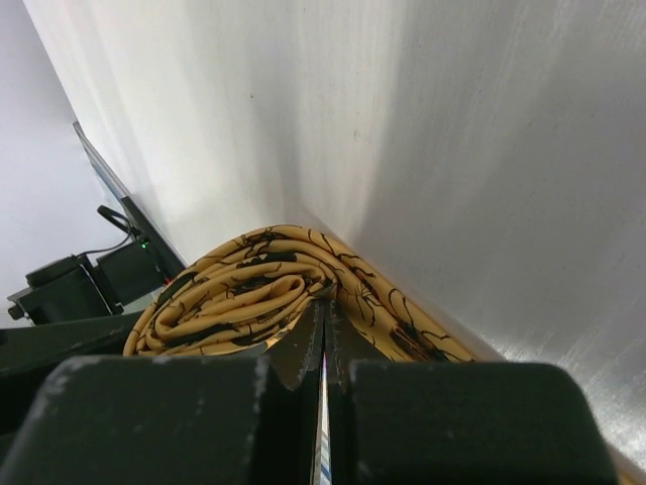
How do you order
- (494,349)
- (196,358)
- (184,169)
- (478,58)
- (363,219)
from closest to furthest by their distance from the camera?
(196,358)
(478,58)
(494,349)
(363,219)
(184,169)

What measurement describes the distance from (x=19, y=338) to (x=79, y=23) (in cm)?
29.6

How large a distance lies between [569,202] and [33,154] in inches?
28.01

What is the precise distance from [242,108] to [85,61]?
28.9cm

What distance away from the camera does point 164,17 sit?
0.576 feet

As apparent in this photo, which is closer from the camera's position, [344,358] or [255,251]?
[344,358]

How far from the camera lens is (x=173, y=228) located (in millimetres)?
373

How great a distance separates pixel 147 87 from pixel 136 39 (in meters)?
0.030

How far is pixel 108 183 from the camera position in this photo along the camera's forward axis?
552 millimetres

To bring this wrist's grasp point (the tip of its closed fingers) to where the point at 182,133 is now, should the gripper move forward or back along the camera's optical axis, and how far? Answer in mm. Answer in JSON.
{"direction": "forward", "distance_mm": 79}

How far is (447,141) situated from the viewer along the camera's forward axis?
0.088 meters

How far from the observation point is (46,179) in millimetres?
603

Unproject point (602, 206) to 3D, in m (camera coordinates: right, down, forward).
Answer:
(0.049, -0.009, 0.069)

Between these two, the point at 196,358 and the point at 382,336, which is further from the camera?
the point at 382,336

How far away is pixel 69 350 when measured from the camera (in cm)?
12.5

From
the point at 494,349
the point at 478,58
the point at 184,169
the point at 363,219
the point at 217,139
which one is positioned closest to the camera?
the point at 478,58

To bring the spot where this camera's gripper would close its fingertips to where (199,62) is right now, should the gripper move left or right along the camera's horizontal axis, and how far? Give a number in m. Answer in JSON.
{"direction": "left", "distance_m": 0.055}

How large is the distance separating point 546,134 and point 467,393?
6.0 cm

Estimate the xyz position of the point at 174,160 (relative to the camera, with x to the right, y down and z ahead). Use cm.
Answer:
(-10.8, -6.6, 26.8)

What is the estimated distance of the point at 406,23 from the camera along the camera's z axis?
0.269ft

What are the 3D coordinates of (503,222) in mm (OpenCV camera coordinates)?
(39, -7, 87)

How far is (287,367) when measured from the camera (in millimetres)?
78

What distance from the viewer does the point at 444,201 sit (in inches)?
3.82

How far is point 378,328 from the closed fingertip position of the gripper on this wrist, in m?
0.030

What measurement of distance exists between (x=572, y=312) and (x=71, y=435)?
0.091 metres

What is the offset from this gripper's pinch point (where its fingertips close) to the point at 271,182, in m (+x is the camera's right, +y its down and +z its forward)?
(-0.023, -0.048, 0.016)

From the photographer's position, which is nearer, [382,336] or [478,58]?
[478,58]
